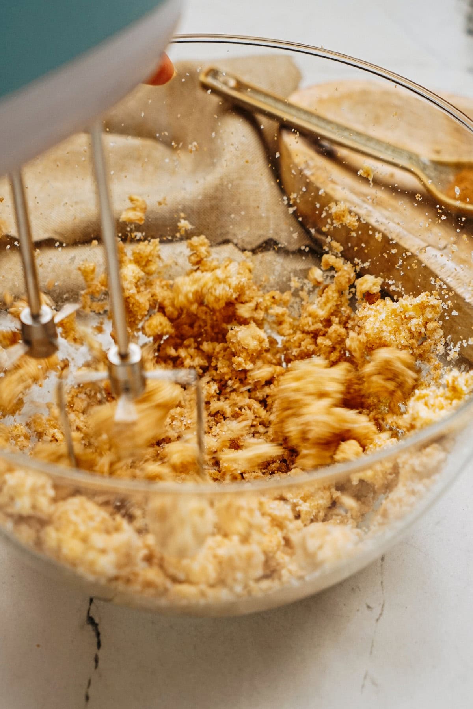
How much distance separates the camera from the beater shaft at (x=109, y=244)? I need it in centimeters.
39.3 centimeters.
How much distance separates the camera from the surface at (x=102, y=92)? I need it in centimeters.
34.4 centimeters.
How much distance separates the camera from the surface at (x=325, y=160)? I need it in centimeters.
57.5 centimeters.
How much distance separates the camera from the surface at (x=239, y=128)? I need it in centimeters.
58.6 centimeters.
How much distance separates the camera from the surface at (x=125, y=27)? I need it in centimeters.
34.6 centimeters.
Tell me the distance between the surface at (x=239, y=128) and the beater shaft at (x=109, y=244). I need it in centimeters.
21.5 centimeters.
